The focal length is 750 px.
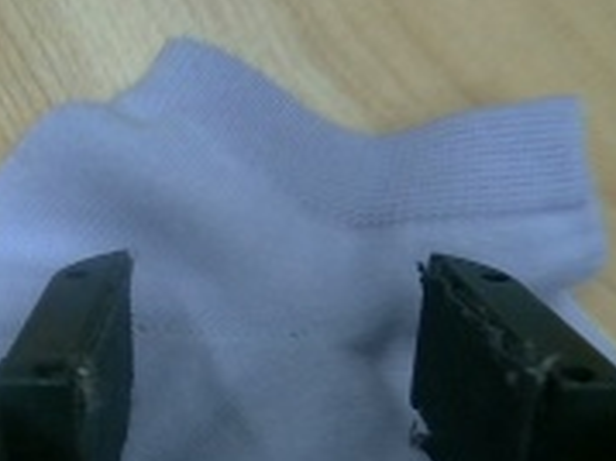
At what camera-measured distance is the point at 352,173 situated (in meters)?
0.12

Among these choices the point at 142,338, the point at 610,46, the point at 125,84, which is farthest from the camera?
the point at 610,46

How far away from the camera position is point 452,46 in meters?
0.14

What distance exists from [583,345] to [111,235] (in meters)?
0.06

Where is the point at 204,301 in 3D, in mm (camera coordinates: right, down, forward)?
(-14, 9, 99)

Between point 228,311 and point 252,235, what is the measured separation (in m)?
0.01

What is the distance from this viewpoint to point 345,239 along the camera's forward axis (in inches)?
4.18

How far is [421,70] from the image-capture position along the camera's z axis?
14.0 centimetres

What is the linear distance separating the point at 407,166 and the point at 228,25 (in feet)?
0.14

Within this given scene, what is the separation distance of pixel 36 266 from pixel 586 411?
0.07 m

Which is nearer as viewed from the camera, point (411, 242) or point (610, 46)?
point (411, 242)

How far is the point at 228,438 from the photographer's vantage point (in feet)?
0.32

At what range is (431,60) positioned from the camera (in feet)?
0.47

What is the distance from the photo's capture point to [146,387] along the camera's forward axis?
93 millimetres

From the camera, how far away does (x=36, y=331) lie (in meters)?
0.07

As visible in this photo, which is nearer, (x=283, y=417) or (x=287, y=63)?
(x=283, y=417)

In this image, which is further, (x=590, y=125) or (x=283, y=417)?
(x=590, y=125)

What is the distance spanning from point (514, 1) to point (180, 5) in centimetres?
6.3

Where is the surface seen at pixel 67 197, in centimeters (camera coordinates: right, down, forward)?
(-3.3, -0.4, 9.9)

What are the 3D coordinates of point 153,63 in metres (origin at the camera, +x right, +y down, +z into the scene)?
(-0.027, -0.029, 0.128)

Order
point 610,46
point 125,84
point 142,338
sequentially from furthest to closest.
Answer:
point 610,46, point 125,84, point 142,338

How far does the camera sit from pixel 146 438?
9.4 cm
